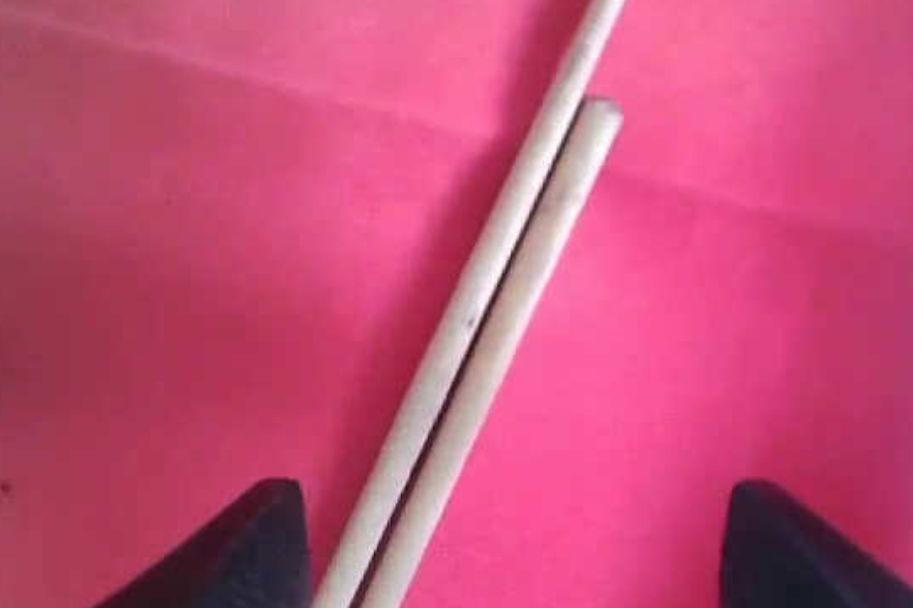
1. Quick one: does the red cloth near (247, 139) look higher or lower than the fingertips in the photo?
In the photo, the red cloth near (247, 139) appears higher than the fingertips.
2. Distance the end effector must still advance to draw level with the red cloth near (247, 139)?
0.037 m along the approach axis.
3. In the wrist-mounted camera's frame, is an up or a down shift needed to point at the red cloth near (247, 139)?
Go up to aim at the red cloth near (247, 139).
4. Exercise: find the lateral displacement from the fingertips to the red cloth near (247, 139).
Just about 0.044 m to the left.
